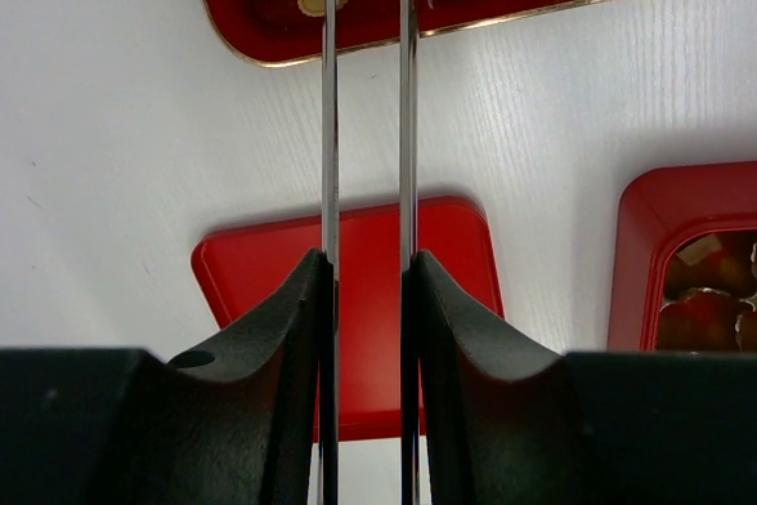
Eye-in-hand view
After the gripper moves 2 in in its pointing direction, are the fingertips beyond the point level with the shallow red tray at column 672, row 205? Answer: no
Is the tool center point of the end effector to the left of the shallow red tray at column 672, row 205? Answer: yes
